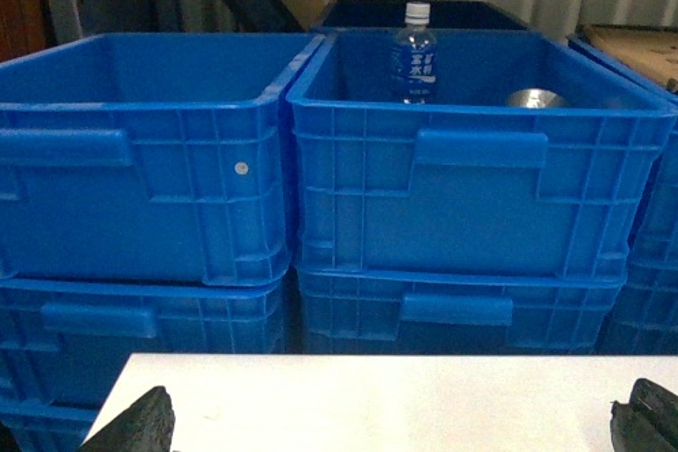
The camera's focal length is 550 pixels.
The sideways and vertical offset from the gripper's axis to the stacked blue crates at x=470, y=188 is 0.093 meters right and 0.109 meters down.
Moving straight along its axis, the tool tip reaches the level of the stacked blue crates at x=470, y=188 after 0.361 meters.
